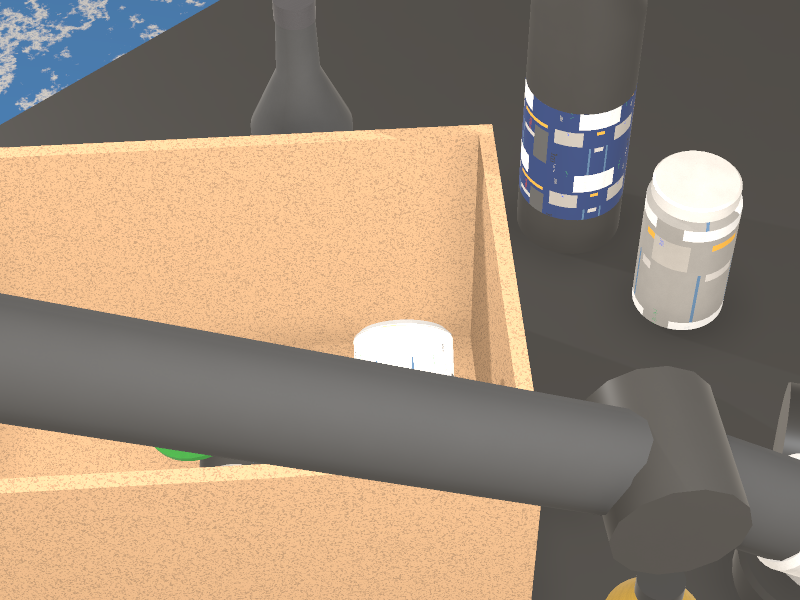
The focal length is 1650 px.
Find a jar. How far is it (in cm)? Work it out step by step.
Position in the image: (687, 240)
Endpoints: (668, 328), (704, 152)
Apparent size = sqrt((704 - 668)^2 + (328 - 152)^2) = 180 px
Actual size ≈ 14.8 cm
Distance = focal length * actual size / apparent size = 1650 * 14.8 / 180 = 135.7 cm
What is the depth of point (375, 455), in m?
0.633
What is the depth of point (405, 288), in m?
1.279
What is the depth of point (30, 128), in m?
1.502
